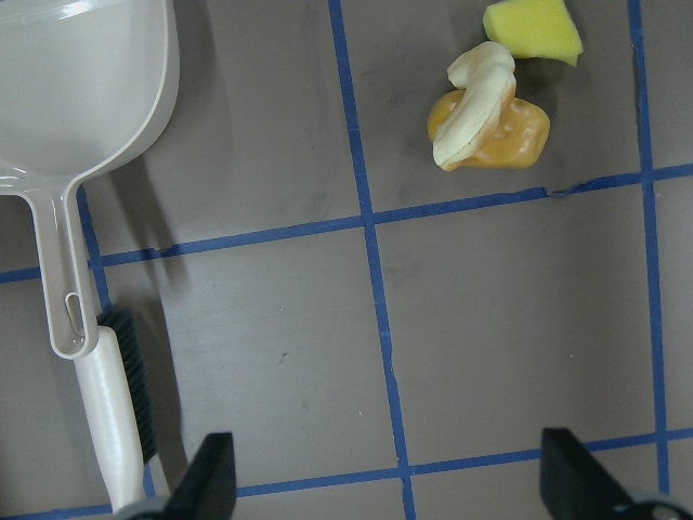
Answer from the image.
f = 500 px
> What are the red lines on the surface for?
The lines are actually blue, and they mark out a grid on the grey surface.
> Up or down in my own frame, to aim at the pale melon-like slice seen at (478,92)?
up
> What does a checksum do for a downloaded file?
It lets you check that the file's contents weren't corrupted or changed along the way.
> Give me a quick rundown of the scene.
A grey surface is divided up by lines, with a few food-like items near the top right. Some utensil-like things lie along the left side, and dark gripper tips show at the bottom edge.
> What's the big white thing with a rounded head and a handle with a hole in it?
It looks like a white plastic spoon or spatula-type kitchen utensil.
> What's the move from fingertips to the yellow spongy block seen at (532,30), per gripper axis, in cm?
right: 12.3 cm / up: 20.7 cm / forward: 24.0 cm
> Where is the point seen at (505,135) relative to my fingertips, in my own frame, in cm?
right: 10.0 cm / up: 12.7 cm / forward: 22.3 cm
